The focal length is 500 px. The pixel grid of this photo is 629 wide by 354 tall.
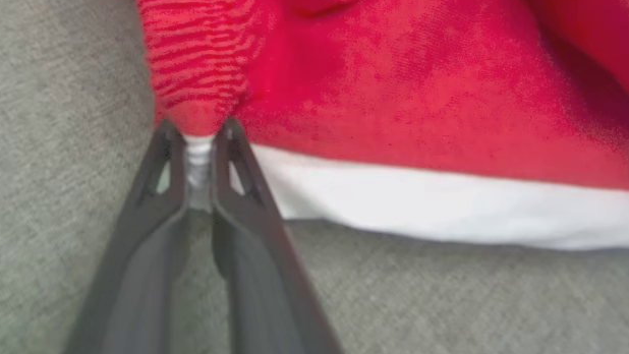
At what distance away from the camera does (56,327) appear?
86 mm

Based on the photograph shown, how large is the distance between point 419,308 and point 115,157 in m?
0.074

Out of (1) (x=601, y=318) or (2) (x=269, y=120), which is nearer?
(2) (x=269, y=120)

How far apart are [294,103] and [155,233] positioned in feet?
0.146

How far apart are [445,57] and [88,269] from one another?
0.089 m

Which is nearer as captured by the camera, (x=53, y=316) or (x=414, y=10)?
(x=53, y=316)

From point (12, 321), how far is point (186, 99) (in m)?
0.050

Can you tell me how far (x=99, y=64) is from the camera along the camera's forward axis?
4.38 inches

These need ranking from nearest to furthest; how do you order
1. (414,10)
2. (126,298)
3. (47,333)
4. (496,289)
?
(126,298), (47,333), (414,10), (496,289)

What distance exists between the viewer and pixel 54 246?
91 millimetres

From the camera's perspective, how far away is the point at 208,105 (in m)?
0.092

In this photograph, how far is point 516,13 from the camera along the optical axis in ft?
0.405

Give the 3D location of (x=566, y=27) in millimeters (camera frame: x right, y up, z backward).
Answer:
(58, 35, -123)

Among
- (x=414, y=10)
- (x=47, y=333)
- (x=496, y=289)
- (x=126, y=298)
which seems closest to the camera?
(x=126, y=298)

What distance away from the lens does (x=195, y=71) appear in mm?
91

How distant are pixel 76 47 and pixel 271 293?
0.081 meters

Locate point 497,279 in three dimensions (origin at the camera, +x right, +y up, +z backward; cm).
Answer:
(4.2, -2.3, -13.3)

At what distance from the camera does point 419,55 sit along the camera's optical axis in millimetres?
113

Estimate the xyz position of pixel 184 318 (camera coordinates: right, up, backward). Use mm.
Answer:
(-25, -27, -96)

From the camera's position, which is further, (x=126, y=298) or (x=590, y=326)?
(x=590, y=326)

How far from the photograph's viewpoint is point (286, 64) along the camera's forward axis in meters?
0.108

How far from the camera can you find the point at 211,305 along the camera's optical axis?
0.100m

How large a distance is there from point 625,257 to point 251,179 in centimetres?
11.9
